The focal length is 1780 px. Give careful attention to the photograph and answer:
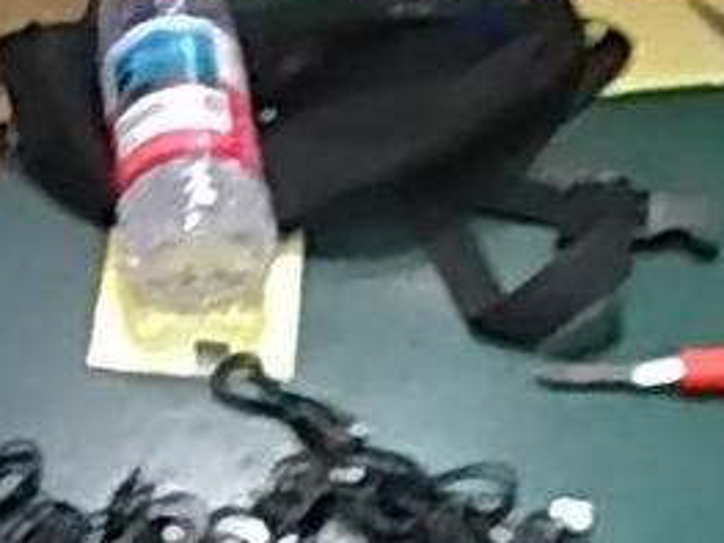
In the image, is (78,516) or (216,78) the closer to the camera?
(78,516)

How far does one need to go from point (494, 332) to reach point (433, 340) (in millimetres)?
26

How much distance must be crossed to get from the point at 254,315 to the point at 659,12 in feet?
1.003

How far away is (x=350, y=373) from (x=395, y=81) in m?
0.172

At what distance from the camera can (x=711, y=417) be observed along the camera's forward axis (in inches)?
29.69

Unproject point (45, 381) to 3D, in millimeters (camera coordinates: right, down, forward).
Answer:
(-132, 46, 737)

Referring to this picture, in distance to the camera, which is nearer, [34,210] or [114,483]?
[114,483]

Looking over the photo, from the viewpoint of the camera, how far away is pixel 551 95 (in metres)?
0.883

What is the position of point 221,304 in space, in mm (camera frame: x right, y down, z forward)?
(-60, 14, 766)

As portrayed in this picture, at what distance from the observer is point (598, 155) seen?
0.848 metres

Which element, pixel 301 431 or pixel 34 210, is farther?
pixel 34 210

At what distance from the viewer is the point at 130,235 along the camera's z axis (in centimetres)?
76.1

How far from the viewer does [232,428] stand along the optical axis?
0.720 metres

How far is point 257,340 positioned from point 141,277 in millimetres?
58

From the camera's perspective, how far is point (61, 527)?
657 millimetres

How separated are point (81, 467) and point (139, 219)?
0.122m

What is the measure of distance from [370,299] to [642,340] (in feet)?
0.387

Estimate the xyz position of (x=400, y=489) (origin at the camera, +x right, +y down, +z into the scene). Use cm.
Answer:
(1.5, 8.4, 68.7)

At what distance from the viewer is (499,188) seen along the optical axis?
2.719 ft

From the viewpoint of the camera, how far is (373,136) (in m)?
0.845

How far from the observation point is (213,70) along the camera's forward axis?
78.2 cm
